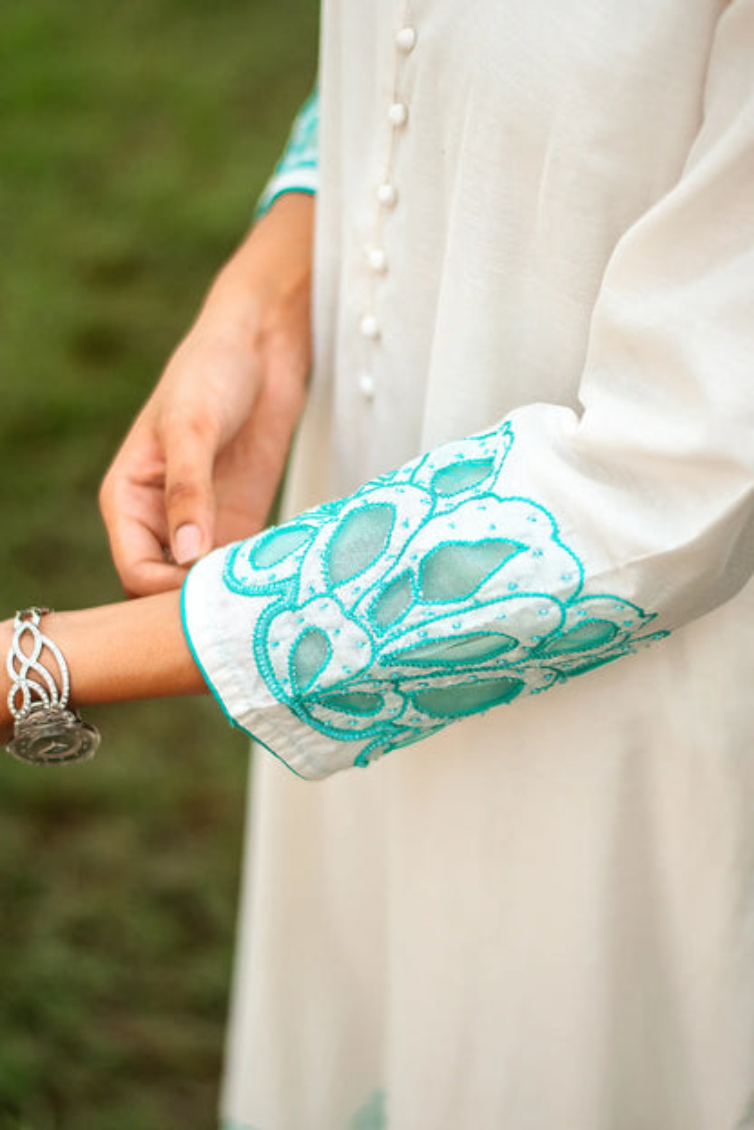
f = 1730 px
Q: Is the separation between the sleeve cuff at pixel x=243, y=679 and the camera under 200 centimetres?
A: yep
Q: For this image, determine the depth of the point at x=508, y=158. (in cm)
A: I'd say 86.1 centimetres.
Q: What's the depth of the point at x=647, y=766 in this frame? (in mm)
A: That's 920 millimetres.
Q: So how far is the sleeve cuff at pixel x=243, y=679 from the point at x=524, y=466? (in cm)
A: My estimate is 17.6 centimetres.
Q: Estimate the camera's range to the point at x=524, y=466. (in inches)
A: Looks like 32.4 inches.
